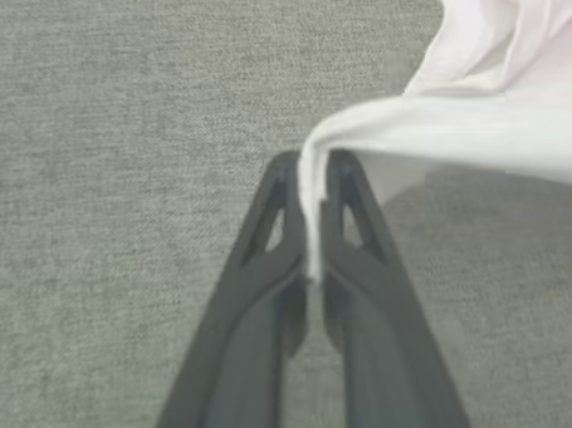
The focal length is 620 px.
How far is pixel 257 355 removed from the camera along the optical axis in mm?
67

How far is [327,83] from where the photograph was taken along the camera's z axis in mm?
183

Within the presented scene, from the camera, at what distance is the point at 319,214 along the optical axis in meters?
0.085

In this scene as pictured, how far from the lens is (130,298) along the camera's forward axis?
0.525ft

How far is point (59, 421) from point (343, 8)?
0.140 m

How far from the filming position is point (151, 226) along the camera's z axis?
0.166 meters

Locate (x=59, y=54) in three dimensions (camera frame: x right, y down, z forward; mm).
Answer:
(-68, -48, 186)

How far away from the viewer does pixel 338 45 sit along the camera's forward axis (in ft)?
0.617

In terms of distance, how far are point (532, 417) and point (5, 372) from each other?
125 millimetres

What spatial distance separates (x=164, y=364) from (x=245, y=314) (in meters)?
0.090

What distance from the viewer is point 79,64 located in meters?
0.185

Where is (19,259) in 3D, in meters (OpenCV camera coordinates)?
(-0.066, 0.011, 0.163)

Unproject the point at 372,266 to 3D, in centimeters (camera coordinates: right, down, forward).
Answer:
(1.0, 0.6, 7.5)

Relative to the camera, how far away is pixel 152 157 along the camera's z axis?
0.569ft

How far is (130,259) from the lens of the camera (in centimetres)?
16.3
